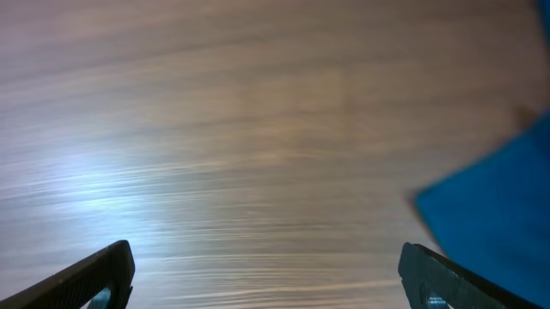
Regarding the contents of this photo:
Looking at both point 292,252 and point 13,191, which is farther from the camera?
point 13,191

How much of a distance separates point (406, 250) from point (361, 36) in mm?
279

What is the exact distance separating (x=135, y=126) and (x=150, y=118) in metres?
0.020

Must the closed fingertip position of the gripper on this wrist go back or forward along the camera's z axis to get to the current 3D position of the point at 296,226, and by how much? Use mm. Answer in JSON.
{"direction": "forward", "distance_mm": 171}

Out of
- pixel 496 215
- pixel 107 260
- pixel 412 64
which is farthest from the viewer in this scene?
pixel 412 64

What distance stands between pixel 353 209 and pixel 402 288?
0.079m

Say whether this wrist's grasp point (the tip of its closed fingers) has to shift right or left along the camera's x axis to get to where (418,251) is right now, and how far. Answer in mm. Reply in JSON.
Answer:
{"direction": "right", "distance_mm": 45}

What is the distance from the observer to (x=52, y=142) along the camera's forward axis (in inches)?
12.63

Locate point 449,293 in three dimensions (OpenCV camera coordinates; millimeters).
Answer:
(46, 36, 71)

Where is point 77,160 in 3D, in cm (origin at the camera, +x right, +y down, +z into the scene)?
(-21.9, 0.7, 31.1)

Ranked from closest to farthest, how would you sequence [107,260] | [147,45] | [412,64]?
[107,260]
[412,64]
[147,45]

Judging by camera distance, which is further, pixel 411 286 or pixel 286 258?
pixel 286 258

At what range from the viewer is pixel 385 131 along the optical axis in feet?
0.919

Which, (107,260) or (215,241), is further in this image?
(215,241)

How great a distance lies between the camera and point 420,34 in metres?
0.304

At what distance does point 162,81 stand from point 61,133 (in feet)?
0.438

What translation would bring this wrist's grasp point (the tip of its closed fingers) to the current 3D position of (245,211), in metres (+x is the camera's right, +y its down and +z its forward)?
(-0.026, 0.022, 0.180)

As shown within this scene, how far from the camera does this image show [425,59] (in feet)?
0.971

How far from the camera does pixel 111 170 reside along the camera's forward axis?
303 millimetres

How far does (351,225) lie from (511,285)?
137mm

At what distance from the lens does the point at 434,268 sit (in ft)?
0.252

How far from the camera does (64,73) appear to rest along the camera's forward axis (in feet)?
1.135

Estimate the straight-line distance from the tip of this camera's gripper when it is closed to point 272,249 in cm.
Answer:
17.6

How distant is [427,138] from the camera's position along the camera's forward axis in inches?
10.77

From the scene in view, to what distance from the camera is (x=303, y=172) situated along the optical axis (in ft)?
0.912

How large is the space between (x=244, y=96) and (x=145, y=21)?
174mm

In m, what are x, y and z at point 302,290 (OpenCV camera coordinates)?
(0.027, 0.123, 0.250)
